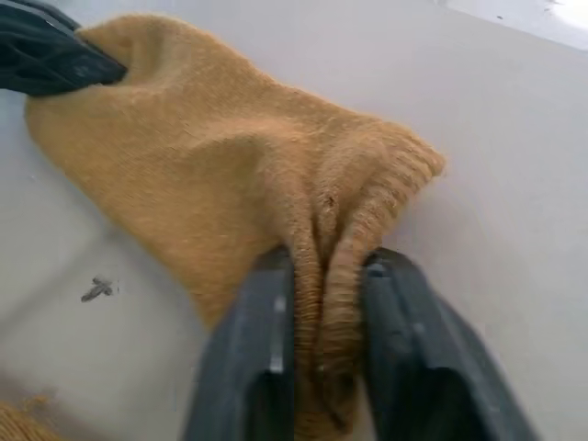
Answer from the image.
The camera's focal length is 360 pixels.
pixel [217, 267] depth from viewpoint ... 9.3cm.
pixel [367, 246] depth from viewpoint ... 8.0cm.
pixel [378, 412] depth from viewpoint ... 6.5cm.
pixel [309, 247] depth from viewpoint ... 8.1cm.
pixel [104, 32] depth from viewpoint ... 14.5cm.
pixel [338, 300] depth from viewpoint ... 7.4cm.
